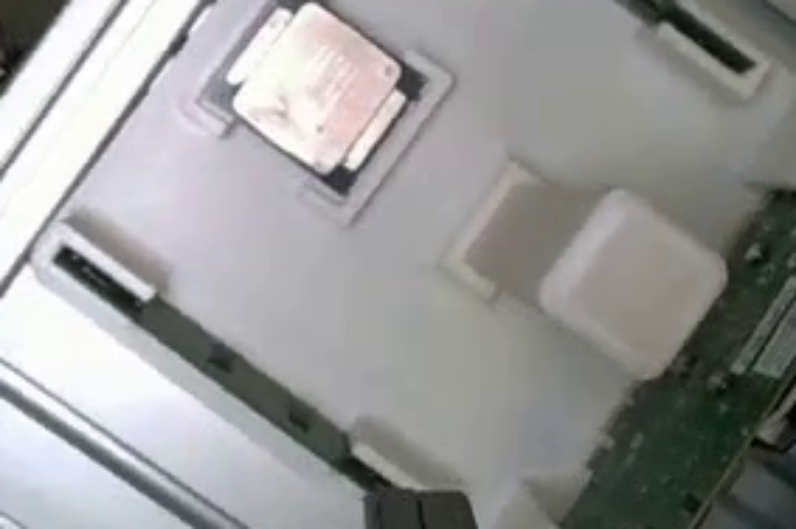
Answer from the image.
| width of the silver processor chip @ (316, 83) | 4.9 centimetres |
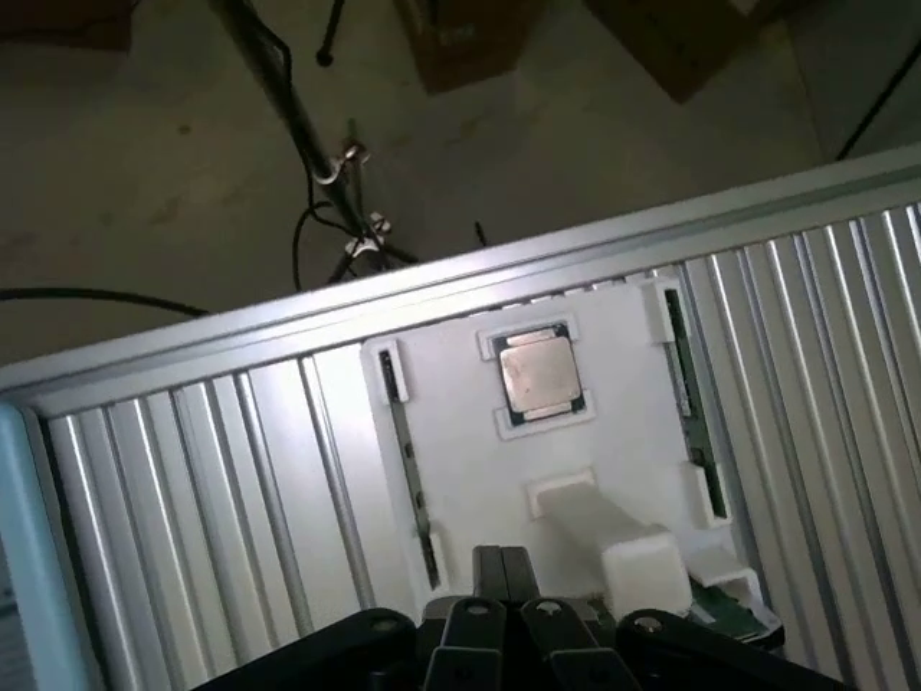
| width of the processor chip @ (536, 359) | 4.3 centimetres |
